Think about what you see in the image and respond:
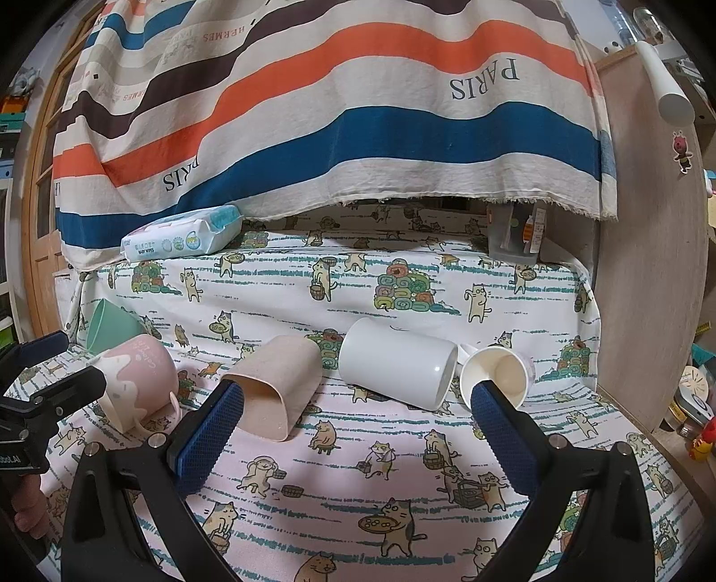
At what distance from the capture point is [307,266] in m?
0.334

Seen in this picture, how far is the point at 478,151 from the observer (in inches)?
11.69

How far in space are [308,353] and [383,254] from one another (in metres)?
0.153

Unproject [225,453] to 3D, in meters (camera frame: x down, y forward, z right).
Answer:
(0.137, 0.201, -0.119)

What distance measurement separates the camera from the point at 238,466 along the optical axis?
0.189m

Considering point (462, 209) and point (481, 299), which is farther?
point (462, 209)

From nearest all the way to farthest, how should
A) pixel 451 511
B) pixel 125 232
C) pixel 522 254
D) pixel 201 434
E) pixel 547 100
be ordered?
1. pixel 201 434
2. pixel 451 511
3. pixel 547 100
4. pixel 522 254
5. pixel 125 232

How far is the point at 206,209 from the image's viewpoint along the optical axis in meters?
0.389

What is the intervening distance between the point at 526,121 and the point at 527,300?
23.5 centimetres

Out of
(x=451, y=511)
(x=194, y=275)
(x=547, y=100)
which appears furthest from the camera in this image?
(x=194, y=275)

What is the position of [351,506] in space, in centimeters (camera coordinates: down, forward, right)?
(15.0, 16.1, -0.4)

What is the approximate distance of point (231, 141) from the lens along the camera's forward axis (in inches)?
13.64

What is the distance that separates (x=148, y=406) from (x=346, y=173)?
328 millimetres

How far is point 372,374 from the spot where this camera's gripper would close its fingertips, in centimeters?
15.8

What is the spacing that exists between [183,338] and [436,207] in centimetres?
49.0

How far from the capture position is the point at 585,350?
32.0cm

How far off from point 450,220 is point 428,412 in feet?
1.109

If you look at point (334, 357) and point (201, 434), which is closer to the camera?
point (201, 434)

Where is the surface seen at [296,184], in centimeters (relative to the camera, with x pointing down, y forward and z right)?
(-16.5, 35.7, -8.6)

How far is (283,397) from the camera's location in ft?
0.707

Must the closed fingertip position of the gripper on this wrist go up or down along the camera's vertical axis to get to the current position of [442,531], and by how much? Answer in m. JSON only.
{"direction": "down", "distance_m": 0.121}

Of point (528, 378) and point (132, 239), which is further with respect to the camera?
point (132, 239)

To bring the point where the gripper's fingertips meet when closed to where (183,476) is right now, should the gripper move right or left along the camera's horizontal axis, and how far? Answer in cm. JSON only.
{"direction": "left", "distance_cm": 5.1}

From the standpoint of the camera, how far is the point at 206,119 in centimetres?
35.3

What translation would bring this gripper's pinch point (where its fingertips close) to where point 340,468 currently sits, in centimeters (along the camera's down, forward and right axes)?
(10.2, 7.0, -1.5)

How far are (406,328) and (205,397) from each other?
26.2cm

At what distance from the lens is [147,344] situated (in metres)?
0.226
